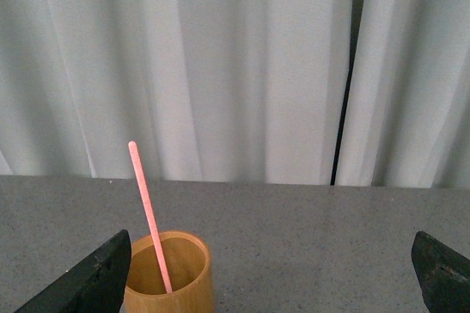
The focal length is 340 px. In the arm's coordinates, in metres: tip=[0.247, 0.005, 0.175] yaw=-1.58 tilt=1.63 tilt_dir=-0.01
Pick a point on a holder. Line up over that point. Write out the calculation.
Holder: at (169, 309)
Where the gripper would land: below the image
Error right in the image ≈ -0.065 m
Error up in the image ≈ 0.105 m
Image right, in the arm's axes = (cos(yaw), sin(yaw)) = (cos(-1.58), sin(-1.58)) = (-0.009, -1.000)
Image up, in the arm's axes = (-sin(yaw), cos(yaw)) = (1.000, -0.009)
Move = error right × image right + error up × image up = -0.065 × (-0.009, -1.000) + 0.105 × (1.000, -0.009) = (0.106, 0.064) m
Target = tip + move = (0.247, 0.005) + (0.106, 0.064) = (0.353, 0.069) m
Length of the move = √(0.106² + 0.064²) = 0.124 m
Already lined up (within 0.02 m)? 0.124 ≥ 0.02, so no
